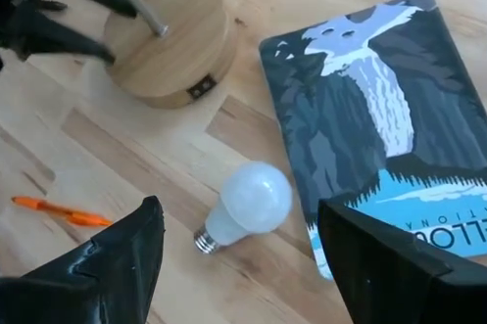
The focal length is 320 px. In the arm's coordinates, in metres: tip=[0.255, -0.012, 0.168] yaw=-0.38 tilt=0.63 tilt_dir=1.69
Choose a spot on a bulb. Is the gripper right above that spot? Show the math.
Bulb: at (239, 215)
Where the gripper would land: (288, 214)
Offset right in the image ≈ -0.034 m
Offset up in the image ≈ -0.001 m
Image right, in the arm's axes = (cos(yaw), sin(yaw)) = (cos(-0.38), sin(-0.38)) = (0.929, -0.371)
Image up, in the arm's axes = (-sin(yaw), cos(yaw)) = (0.371, 0.929)
Move = offset right × image right + offset up × image up = -0.034 × (0.929, -0.371) + (-0.001) × (0.371, 0.929) = (-0.032, 0.012) m
New position = tip + move = (0.255, -0.012) + (-0.032, 0.012) = (0.223, 0.000) m
Distance to move = √((-0.032)² + 0.012²) = 0.034 m
Lined up (within 0.02 m)? 0.034 ≥ 0.02, so no
